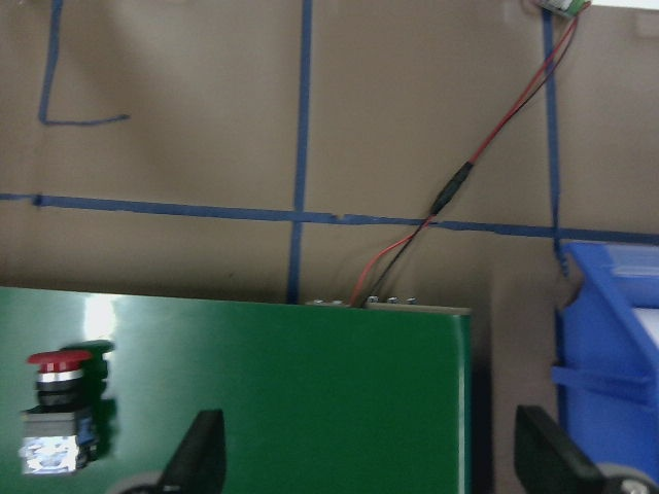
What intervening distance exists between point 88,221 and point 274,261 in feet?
0.563

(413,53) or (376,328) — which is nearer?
(376,328)

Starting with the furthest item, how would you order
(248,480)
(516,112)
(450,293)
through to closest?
(516,112)
(450,293)
(248,480)

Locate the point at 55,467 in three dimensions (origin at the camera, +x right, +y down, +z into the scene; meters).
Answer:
(-0.188, 0.150, 0.317)

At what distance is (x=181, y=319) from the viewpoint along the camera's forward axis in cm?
34.7

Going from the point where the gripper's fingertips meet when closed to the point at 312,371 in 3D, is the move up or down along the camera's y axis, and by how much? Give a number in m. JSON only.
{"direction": "down", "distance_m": 0.032}

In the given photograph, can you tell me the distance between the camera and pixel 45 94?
0.445 meters

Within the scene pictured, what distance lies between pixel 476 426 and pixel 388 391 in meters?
0.115

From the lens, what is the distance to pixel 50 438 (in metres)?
0.317

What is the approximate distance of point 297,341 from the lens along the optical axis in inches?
13.64

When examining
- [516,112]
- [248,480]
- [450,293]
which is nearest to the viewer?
[248,480]

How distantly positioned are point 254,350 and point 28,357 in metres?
0.161

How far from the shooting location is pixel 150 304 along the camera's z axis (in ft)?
1.139

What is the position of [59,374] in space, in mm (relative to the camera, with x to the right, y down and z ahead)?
(-189, 89, 324)

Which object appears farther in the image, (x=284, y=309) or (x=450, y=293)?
(x=450, y=293)

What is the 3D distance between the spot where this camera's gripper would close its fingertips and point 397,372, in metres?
0.192

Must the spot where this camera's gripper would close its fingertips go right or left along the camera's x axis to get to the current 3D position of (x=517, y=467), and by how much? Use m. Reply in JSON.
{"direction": "right", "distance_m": 0.044}

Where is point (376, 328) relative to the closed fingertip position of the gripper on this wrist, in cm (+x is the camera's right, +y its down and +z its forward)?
(1.9, 0.2, 19.0)

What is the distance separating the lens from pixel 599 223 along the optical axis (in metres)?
0.439

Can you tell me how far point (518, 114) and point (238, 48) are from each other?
27.5 centimetres

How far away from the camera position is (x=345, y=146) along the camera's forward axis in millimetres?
444

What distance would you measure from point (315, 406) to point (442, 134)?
0.887ft

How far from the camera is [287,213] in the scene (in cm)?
43.3

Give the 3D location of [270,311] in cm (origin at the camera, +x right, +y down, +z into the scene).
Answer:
(-4.8, 5.0, 34.9)

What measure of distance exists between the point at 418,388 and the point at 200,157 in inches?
10.93

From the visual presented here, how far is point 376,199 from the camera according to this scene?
437 mm
